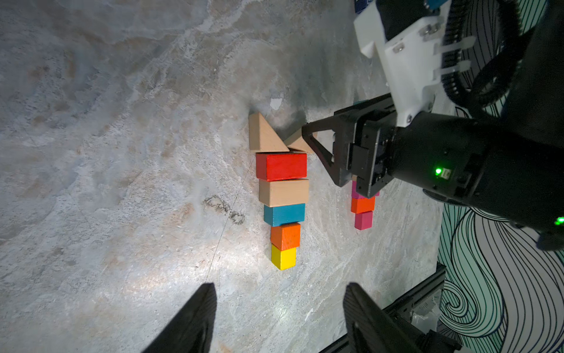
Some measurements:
How far sideways must you move the gripper to be aligned with the orange cube at 285,236?
Answer: 0.009 metres right
The gripper tips — how far from the pink cube at 363,219?
Answer: approximately 0.298 metres
How far does the TCP still need to travel forward to reach the level of the yellow cube at 284,258?
Answer: approximately 0.126 metres
What's the horizontal offset of the red bar at 281,166 from the tool tip in this view?
Answer: 0.003 metres right
Robot, is the teal bar at 284,214 under 0.09 metres from your finger tips?
Answer: no
How far laterally do the gripper fingers have to travel to be aligned with the tan bar at 284,193?
Answer: 0.007 metres right
In the direction the gripper is pointing, how far off is the orange cube at 285,236?
Answer: approximately 0.133 metres
Ignoring left-right and up-down, how far ahead of the fingers along the approach axis is the tan bar at 284,193?
Answer: approximately 0.148 metres
